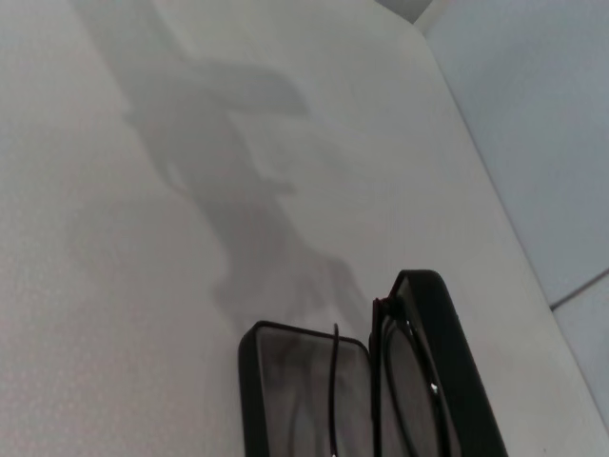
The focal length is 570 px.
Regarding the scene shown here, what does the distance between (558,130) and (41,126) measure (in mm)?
400

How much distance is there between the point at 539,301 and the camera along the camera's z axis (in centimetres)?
45.4

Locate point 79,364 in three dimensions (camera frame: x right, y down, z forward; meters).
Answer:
(-0.084, 0.049, 0.211)

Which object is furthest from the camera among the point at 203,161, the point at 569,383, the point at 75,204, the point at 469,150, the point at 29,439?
the point at 469,150

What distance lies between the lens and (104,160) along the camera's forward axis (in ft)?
0.901

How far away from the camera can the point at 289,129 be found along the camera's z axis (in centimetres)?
38.7

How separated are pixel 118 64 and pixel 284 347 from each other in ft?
0.601

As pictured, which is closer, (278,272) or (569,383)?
(278,272)

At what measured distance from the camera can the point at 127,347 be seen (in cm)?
22.6

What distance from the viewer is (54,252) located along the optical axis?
23.1 centimetres

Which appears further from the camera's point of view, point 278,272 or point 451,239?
point 451,239

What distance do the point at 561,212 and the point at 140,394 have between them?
374 mm

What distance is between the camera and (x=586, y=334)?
0.430m

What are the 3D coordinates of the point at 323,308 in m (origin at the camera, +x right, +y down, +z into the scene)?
(0.006, 0.042, 0.305)

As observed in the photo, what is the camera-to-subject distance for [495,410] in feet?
1.123

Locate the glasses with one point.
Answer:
[411, 382]

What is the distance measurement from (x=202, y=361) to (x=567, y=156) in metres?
0.365

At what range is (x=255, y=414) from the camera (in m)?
0.235

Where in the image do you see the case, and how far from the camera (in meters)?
[300, 386], 0.256 meters
